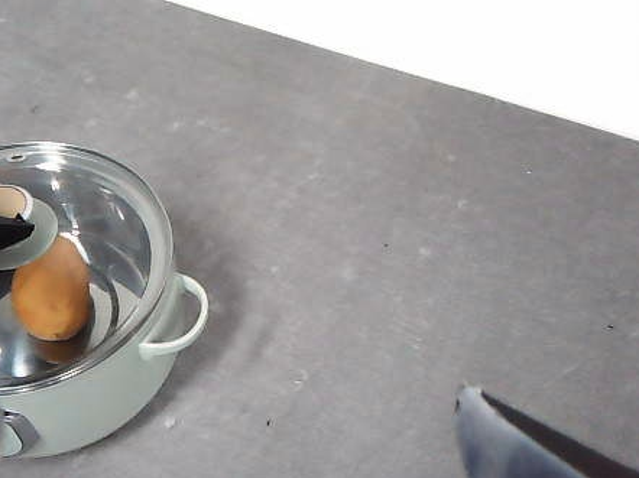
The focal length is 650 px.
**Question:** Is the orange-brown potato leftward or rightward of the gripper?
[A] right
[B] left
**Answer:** [B] left

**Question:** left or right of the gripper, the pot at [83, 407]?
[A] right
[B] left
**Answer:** [B] left

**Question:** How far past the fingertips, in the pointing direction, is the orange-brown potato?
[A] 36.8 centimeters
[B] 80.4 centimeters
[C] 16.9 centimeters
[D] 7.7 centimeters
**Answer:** [A] 36.8 centimeters

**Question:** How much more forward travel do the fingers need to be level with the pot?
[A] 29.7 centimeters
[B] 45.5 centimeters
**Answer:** [A] 29.7 centimeters

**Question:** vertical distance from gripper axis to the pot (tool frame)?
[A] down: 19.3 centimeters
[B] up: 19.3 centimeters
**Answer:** [A] down: 19.3 centimeters

